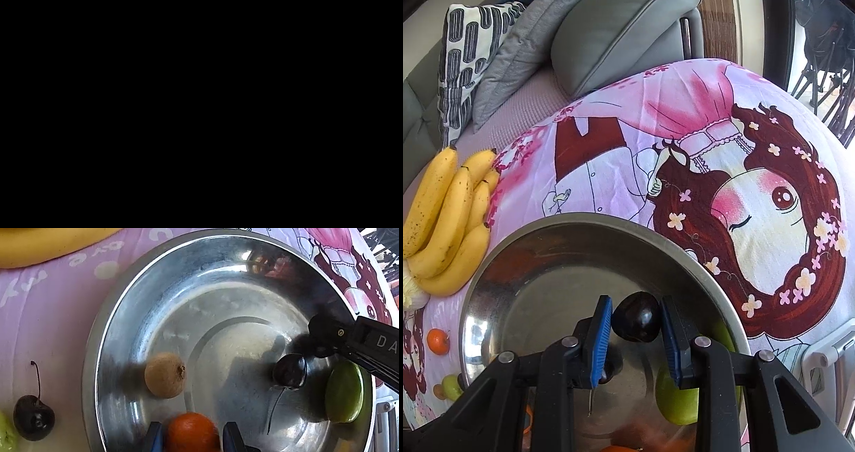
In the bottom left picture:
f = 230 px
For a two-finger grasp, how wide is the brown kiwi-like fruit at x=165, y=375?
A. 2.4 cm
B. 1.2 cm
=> A.
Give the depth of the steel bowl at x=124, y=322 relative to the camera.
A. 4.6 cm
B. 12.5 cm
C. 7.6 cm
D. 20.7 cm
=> B.
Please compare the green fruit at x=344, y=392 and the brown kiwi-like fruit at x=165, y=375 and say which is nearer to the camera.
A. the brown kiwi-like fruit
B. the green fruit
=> A.
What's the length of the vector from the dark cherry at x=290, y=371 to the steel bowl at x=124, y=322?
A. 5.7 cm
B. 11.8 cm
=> B.
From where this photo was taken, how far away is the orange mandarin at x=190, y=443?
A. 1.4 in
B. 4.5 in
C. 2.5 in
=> B.
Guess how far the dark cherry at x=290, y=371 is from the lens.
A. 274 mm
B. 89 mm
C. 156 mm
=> C.
